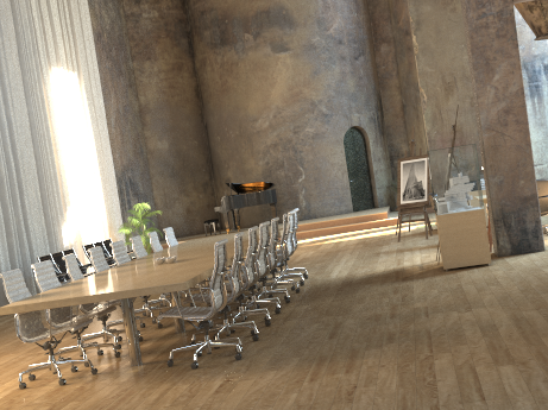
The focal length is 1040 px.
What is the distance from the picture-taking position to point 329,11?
2811 cm

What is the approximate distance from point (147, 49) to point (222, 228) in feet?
17.8

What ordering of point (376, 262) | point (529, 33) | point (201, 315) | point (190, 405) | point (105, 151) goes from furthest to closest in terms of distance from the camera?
point (529, 33)
point (105, 151)
point (376, 262)
point (201, 315)
point (190, 405)

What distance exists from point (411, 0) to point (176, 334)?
11898 millimetres

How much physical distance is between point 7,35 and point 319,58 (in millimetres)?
10781

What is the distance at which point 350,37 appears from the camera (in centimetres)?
2844

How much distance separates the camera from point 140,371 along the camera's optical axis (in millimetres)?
8959

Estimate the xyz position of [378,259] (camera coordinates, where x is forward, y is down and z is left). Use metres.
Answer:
(16.49, 0.87, -1.65)

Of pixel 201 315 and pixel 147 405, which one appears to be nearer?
pixel 147 405

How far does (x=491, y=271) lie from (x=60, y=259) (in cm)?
811

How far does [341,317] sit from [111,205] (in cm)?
1415

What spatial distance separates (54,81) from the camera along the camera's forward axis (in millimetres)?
21131

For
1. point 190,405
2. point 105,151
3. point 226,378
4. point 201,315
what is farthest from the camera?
point 105,151

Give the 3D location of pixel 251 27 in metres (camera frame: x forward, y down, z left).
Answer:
(27.95, -4.66, 0.60)

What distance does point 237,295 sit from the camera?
33.4 feet

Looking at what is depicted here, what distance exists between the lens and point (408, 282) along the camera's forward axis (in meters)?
12.7

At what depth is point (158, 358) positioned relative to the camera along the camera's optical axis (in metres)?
9.56

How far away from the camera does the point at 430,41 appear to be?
68.7 feet

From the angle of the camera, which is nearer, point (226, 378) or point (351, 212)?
point (226, 378)

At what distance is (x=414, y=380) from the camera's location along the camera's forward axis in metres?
6.92

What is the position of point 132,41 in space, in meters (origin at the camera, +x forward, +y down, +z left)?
(28.61, -4.44, 3.85)

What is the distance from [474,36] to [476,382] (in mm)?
8254

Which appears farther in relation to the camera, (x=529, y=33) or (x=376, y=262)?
(x=529, y=33)
